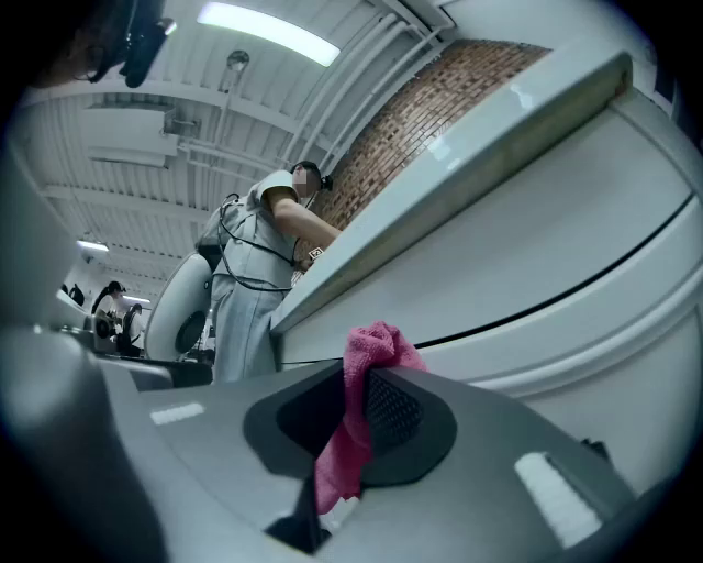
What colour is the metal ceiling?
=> White
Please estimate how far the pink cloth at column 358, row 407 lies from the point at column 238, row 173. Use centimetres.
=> Approximately 248.2 centimeters.
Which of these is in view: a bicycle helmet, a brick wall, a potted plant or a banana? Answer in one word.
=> Wall
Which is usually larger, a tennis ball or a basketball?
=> A basketball is larger than a tennis ball.
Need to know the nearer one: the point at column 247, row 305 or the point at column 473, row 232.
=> The point at column 473, row 232.
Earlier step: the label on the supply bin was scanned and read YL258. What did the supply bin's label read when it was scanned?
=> YL258
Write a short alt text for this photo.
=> Gripper view of a person leaning over a counter
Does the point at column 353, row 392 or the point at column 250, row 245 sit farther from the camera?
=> The point at column 250, row 245, it's more distant.
